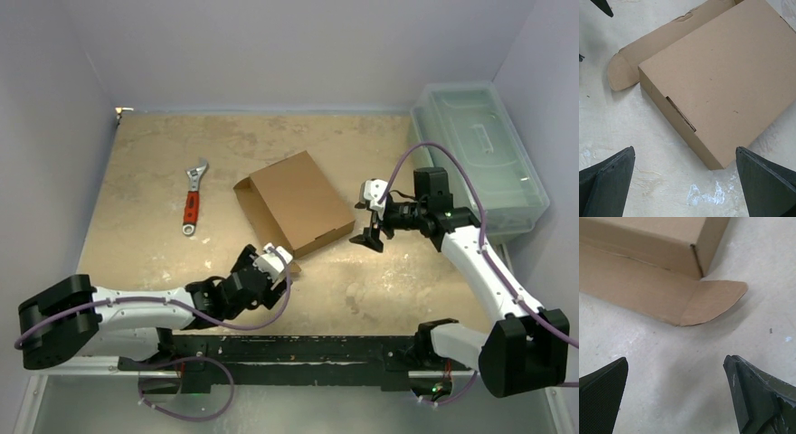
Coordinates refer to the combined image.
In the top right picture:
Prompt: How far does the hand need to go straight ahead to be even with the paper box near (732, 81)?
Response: Around 14.5 cm forward.

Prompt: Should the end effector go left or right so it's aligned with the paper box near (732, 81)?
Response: Right, as far as I can tell.

